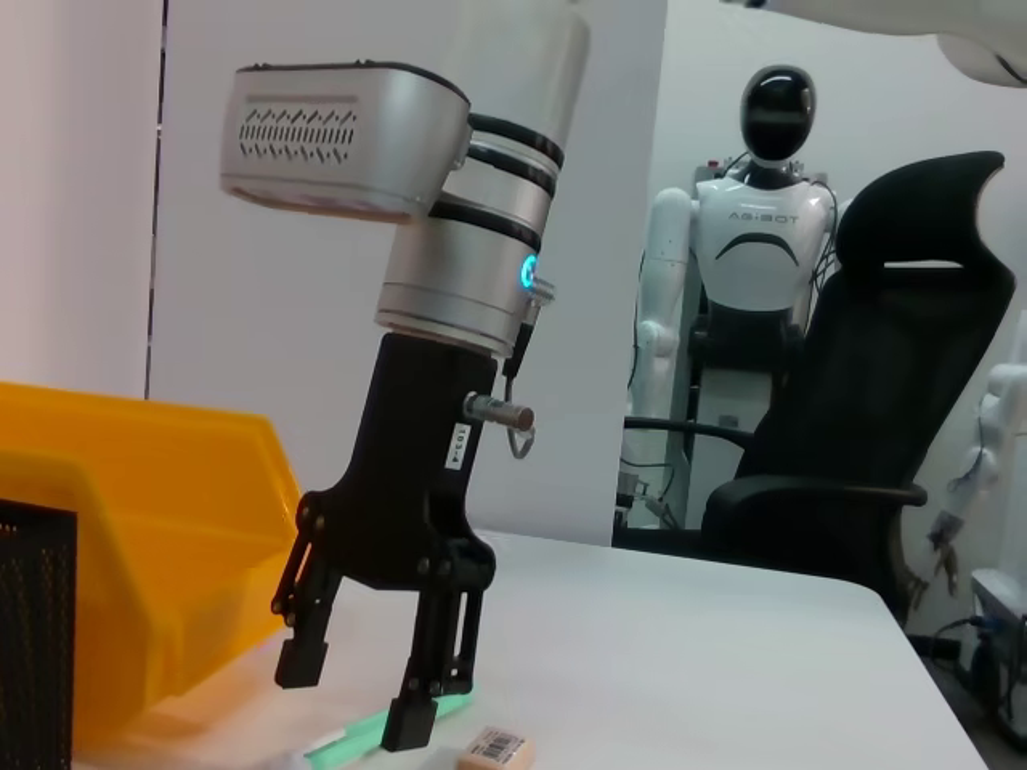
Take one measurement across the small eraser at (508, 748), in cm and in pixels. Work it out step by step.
Physical size ≈ 2.8 cm
Edges: (467, 748), (533, 748)
Size in the image = 533 - 467 = 66 px
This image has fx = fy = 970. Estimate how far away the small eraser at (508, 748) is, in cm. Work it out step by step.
Distance = focal length · physical size / size in the image = 970 · 2.8 / 66 = 41.2 cm
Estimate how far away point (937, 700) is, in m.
0.53
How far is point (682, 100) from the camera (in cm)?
246.8
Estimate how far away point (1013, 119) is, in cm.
239.1
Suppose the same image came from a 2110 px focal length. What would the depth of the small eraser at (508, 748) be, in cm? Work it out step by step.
Distance = focal length · physical size / size in the image = 2110 · 2.8 / 66 = 89.5 cm
